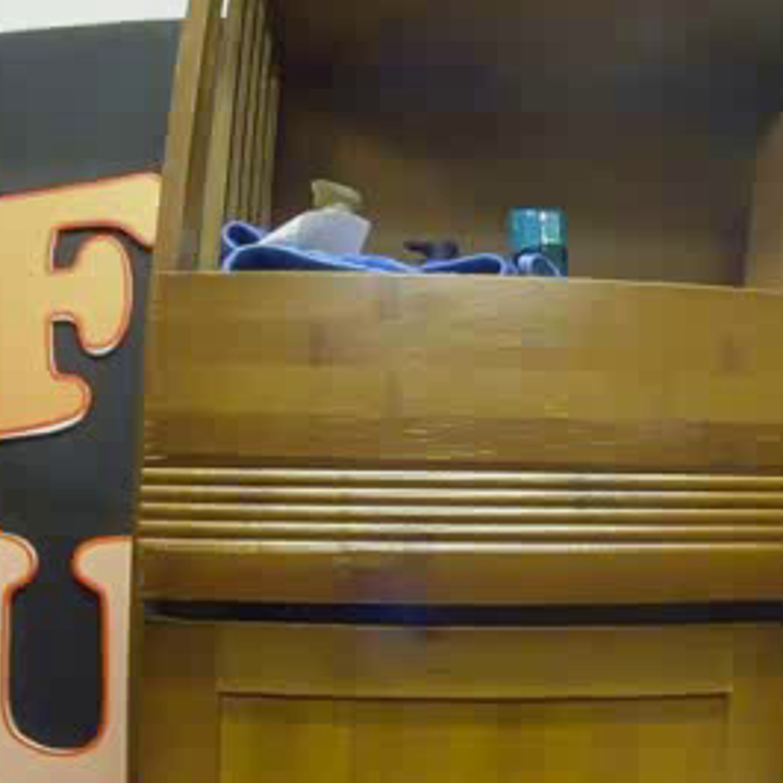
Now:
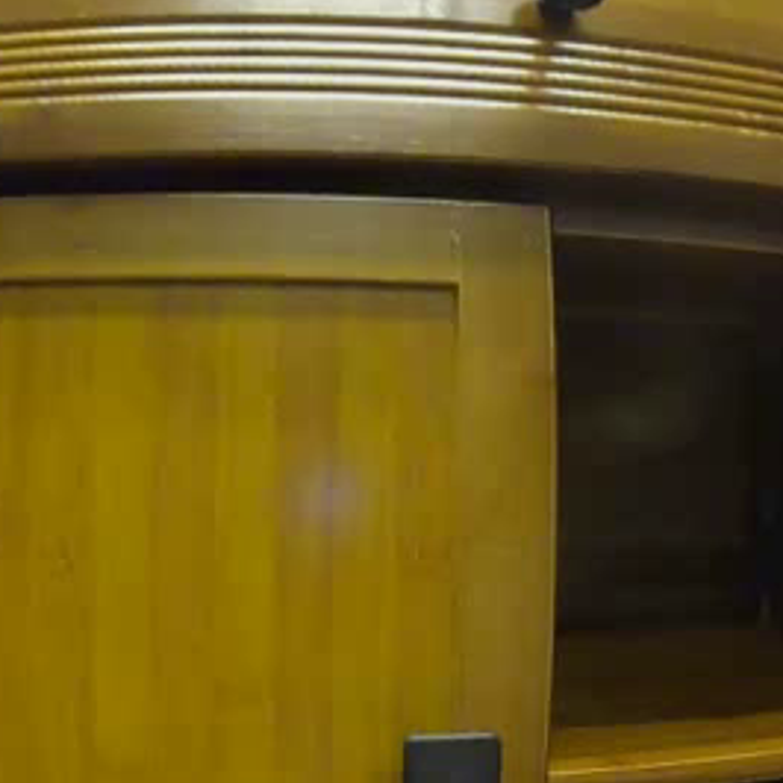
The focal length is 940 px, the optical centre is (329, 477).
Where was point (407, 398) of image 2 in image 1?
[687, 782]
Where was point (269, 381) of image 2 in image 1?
[584, 775]
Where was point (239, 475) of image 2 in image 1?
out of view
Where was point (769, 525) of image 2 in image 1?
out of view
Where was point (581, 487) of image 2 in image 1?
hidden
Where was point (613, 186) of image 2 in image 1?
out of view
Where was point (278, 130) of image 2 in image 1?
[604, 579]
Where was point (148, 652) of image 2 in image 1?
out of view
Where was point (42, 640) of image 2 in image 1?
out of view
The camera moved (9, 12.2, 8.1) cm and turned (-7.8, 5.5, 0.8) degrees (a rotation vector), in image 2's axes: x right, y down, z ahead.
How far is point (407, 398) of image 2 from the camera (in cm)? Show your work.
In image 1: (687, 782)
Lens distortion: too large to triangulate
Estimated depth: about 30.7 cm
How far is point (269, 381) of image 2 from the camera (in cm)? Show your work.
In image 1: (584, 775)
Lens distortion: too large to triangulate
Estimated depth: about 30.2 cm
